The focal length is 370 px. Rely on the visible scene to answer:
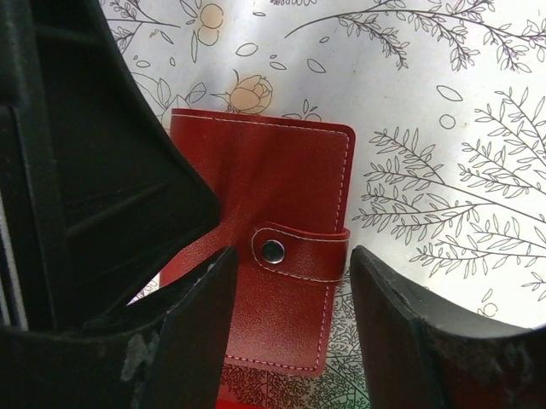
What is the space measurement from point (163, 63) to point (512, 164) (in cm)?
15.6

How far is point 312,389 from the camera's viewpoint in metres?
0.172

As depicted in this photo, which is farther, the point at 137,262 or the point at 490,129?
the point at 490,129

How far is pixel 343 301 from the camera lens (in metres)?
0.164

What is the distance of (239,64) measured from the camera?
0.530ft

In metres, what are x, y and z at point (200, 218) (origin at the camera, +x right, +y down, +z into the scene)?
(-0.026, 0.005, 0.137)

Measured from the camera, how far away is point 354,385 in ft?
0.549

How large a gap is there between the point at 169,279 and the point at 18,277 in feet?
0.306

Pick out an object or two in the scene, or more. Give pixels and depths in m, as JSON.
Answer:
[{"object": "card holder", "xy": [270, 214], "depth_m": 0.146}]

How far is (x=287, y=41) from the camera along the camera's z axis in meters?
0.157

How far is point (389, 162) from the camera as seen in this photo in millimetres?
154

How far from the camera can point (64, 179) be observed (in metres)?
0.086

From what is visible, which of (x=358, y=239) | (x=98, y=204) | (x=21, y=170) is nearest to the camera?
(x=21, y=170)

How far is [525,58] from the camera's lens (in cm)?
13.9

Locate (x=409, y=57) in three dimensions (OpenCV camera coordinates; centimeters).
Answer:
(5.6, -6.0, 14.8)

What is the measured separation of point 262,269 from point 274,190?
3.3cm

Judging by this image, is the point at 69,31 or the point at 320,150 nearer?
the point at 69,31

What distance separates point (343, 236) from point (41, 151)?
0.104 meters
